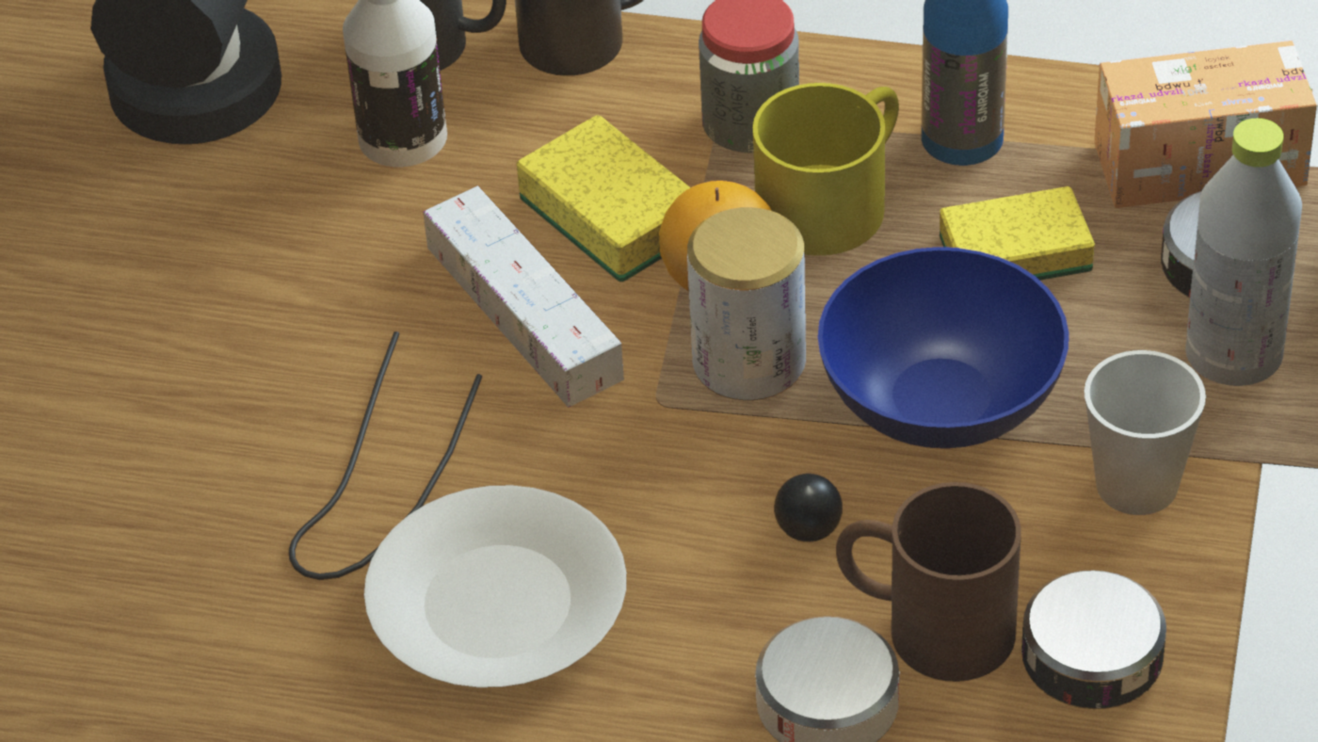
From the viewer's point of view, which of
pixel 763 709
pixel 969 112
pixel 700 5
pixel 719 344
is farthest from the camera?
pixel 700 5

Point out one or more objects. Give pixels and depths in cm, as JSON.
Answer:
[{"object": "box", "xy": [1196, 117], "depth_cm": 232.0}, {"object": "mug", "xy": [944, 606], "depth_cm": 204.9}]

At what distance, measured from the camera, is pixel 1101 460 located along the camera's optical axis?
2.159 m

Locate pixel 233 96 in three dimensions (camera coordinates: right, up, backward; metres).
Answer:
(-0.296, 0.191, -2.438)

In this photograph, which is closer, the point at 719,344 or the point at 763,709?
the point at 763,709

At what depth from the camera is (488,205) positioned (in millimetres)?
2348

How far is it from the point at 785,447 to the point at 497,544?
19.8 centimetres

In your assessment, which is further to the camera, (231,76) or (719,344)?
(231,76)

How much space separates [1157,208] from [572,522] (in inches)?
18.97

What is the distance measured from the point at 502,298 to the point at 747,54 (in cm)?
24.1

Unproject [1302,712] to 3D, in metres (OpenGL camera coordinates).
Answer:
(0.553, -0.293, -3.003)

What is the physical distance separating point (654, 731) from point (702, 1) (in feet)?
5.605

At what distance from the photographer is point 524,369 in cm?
229.2

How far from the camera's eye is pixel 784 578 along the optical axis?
2.160 m

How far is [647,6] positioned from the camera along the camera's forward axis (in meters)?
3.678

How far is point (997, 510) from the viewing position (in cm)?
207.8

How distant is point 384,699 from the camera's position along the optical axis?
2.108 meters

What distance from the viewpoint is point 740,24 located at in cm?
236.8
